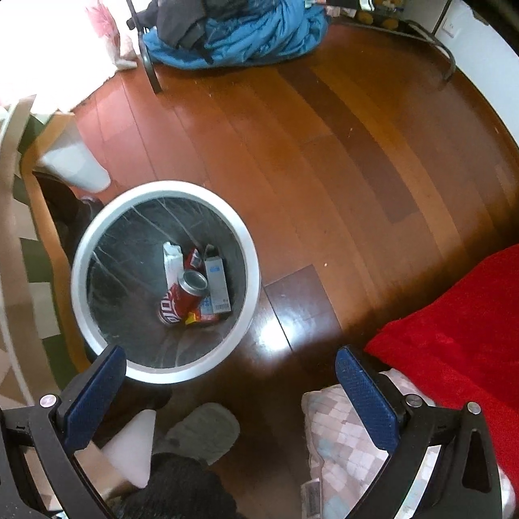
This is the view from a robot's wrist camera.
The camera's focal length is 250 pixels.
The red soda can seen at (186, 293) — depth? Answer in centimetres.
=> Maybe 42.7 cm.
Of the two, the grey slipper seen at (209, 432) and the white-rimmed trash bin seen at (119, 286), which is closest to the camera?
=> Should be the white-rimmed trash bin.
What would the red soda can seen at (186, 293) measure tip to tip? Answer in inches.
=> It's 4.5 in long.
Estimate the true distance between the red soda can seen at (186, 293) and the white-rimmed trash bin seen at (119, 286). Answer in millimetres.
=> It comes to 117 mm.
